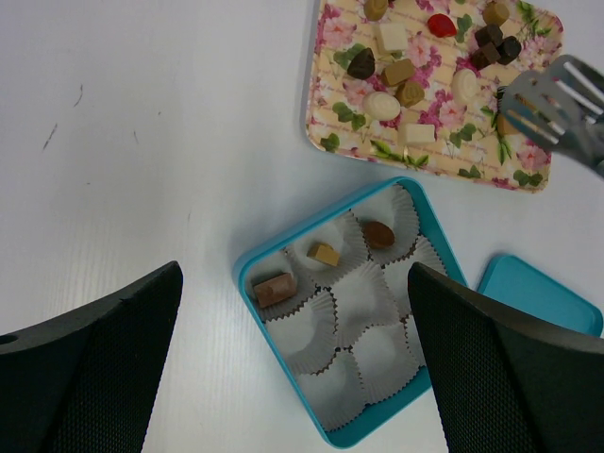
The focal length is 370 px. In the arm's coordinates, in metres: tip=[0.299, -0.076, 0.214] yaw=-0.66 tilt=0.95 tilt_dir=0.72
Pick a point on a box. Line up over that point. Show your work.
Box: pixel (330, 438)
Where the gripper would land: (244, 260)
Gap right in the image ≈ 0.077 m
Gap up in the image ≈ -0.155 m
Image right, in the arm's axes = (cos(yaw), sin(yaw)) = (cos(-0.66), sin(-0.66)) = (0.790, -0.613)
Image up, in the arm's axes = (-sin(yaw), cos(yaw)) = (0.613, 0.790)
Move = gap right × image right + gap up × image up = 0.077 × (0.790, -0.613) + (-0.155) × (0.613, 0.790) = (-0.034, -0.170) m
Target = tip + move = (0.299, -0.076) + (-0.034, -0.170) = (0.265, -0.246) m
Length of the move = √((-0.034)² + (-0.170)²) = 0.173 m
Lined up before moving (within 0.02 m)? 0.173 ≥ 0.02, so no
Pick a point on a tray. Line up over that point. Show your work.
Tray: pixel (326, 142)
Where the gripper would land: (244, 260)
Gap right in the image ≈ 0.083 m
Gap up in the image ≈ 0.112 m
Image right, in the arm's axes = (cos(yaw), sin(yaw)) = (cos(-0.66), sin(-0.66)) = (0.790, -0.613)
Image up, in the arm's axes = (-sin(yaw), cos(yaw)) = (0.613, 0.790)
Move = gap right × image right + gap up × image up = 0.083 × (0.790, -0.613) + 0.112 × (0.613, 0.790) = (0.134, 0.038) m
Target = tip + move = (0.299, -0.076) + (0.134, 0.038) = (0.433, -0.038) m
Length of the move = √(0.134² + 0.038²) = 0.139 m
Lined up before moving (within 0.02 m)? 0.139 ≥ 0.02, so no
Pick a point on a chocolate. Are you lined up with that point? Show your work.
Chocolate: pixel (397, 72)
Where the gripper would land: (244, 260)
Gap right in the image ≈ 0.149 m
Gap up in the image ≈ 0.181 m
Image right, in the arm's axes = (cos(yaw), sin(yaw)) = (cos(-0.66), sin(-0.66)) = (0.790, -0.613)
Image up, in the arm's axes = (-sin(yaw), cos(yaw)) = (0.613, 0.790)
Move = gap right × image right + gap up × image up = 0.149 × (0.790, -0.613) + 0.181 × (0.613, 0.790) = (0.229, 0.052) m
Target = tip + move = (0.299, -0.076) + (0.229, 0.052) = (0.528, -0.024) m
Length of the move = √(0.229² + 0.052²) = 0.235 m
Lined up (within 0.02 m)? 0.235 ≥ 0.02, so no
